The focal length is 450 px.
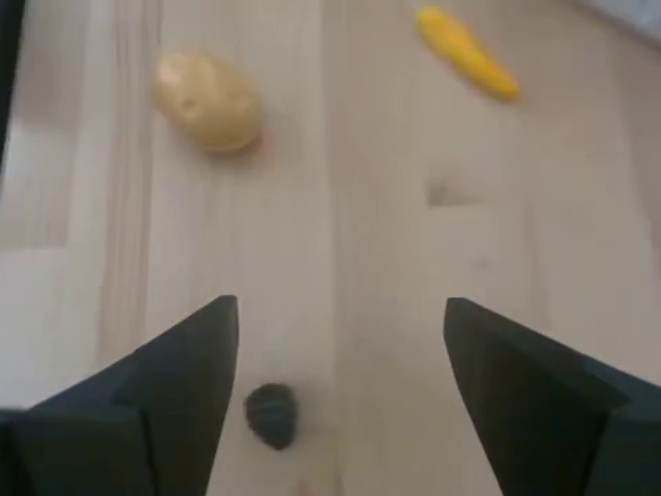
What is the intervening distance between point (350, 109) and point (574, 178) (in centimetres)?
11.2

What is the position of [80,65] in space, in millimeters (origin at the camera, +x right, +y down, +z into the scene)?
(-150, -109, 256)

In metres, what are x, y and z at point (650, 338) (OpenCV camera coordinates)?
(0.134, 0.038, 0.192)

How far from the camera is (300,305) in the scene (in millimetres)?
210

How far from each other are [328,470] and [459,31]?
21.8 centimetres

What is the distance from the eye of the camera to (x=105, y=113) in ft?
0.81

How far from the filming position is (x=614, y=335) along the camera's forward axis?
19.4 centimetres

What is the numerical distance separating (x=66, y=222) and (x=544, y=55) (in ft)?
0.86

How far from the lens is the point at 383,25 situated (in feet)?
0.79

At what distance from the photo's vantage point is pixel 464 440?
190mm

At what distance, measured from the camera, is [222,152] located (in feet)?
0.76

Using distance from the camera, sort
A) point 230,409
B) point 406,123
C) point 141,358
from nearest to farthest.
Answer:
point 141,358 < point 230,409 < point 406,123

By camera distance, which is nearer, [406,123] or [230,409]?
[230,409]

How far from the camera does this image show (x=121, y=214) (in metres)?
0.23

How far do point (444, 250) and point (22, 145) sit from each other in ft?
0.80

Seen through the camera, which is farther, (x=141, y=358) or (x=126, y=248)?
(x=126, y=248)

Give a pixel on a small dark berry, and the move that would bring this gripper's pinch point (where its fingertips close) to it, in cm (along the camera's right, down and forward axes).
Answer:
[271, 412], offset (-2.9, 5.0, 7.2)

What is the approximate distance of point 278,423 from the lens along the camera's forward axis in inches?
7.13
